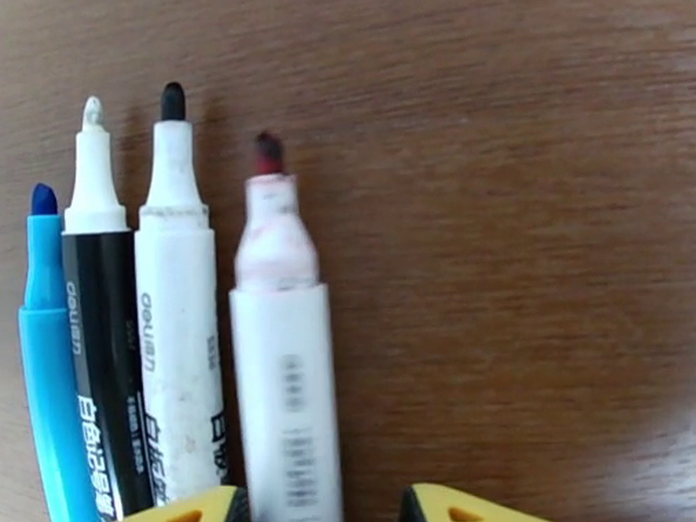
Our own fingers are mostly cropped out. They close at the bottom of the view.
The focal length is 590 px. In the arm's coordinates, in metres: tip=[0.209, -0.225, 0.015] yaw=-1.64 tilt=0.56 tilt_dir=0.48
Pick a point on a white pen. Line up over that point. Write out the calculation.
White pen: pixel (176, 244)
Going straight down, the gripper lands at: (343, 503)
Error right in the picture ≈ -0.029 m
Error up in the picture ≈ 0.044 m
Picture right, in the arm's axes = (cos(yaw), sin(yaw)) = (cos(-1.64), sin(-1.64)) = (-0.069, -0.998)
Picture up, in the arm's axes = (-sin(yaw), cos(yaw)) = (0.998, -0.069)
Move = error right * picture right + error up * picture up = -0.029 * (-0.069, -0.998) + 0.044 * (0.998, -0.069) = (0.046, 0.026) m
New position = tip + move = (0.209, -0.225) + (0.046, 0.026) = (0.255, -0.199) m
Distance to move = sqrt(0.046^2 + 0.026^2) = 0.053 m
Lined up before the move (within 0.02 m)? 0.053 >= 0.02, so no
